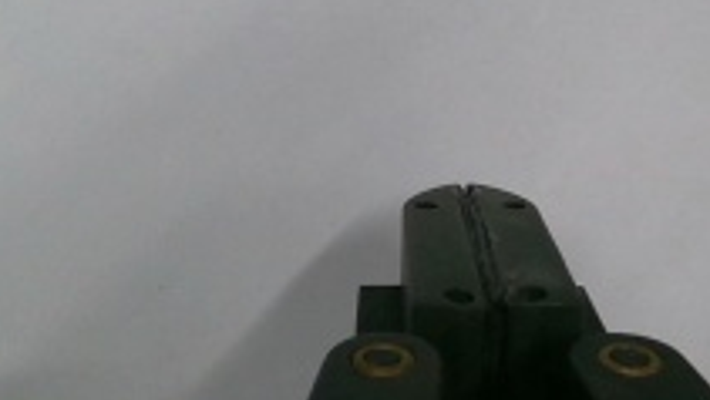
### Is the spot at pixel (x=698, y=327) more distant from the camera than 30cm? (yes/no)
no

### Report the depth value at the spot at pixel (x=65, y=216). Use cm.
11.2cm

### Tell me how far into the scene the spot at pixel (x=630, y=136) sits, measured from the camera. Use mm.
126mm

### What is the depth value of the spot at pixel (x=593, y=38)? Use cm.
13.3cm

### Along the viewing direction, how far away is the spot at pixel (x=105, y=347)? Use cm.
10.5cm

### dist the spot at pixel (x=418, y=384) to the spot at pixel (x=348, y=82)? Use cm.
6.9cm

